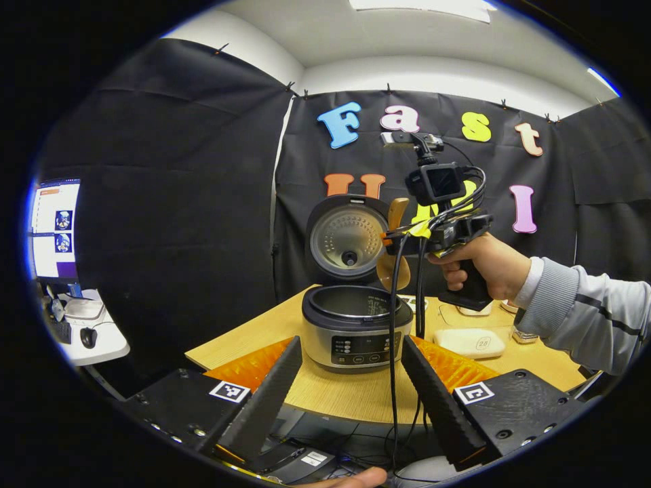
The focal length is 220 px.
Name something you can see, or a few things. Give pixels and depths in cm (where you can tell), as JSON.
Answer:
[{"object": "table", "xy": [247, 335], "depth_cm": 48.8}, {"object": "white lidded box", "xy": [470, 342], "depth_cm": 36.6}, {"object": "rice cooker", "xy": [352, 332], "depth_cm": 33.6}, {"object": "monitor", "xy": [53, 230]}, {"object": "black cable", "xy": [392, 366]}, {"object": "wooden spoon", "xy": [402, 274]}]

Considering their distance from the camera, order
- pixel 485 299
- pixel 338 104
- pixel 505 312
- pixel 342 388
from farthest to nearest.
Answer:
pixel 338 104 → pixel 505 312 → pixel 342 388 → pixel 485 299

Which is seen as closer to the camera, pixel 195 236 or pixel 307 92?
pixel 195 236

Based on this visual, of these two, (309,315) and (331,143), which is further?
(331,143)

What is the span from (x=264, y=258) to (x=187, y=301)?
515mm

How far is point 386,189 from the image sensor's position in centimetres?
103.4

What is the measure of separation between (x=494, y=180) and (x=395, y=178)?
21.69 inches

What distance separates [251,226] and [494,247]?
1.097m

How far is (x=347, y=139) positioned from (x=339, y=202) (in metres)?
0.846

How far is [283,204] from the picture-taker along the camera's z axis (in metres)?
1.169

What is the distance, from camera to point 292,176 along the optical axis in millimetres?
1156

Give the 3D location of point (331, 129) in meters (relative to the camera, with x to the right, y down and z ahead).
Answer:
(0.010, -0.762, 1.116)

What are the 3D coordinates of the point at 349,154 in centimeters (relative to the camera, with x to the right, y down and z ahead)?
(11.6, -55.5, 109.1)

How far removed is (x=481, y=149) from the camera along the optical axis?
83.9 centimetres

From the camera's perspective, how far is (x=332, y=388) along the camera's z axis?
31.7 centimetres

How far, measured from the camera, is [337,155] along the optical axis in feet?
3.642

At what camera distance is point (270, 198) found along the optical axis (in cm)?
118.3

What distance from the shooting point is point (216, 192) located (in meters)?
0.929
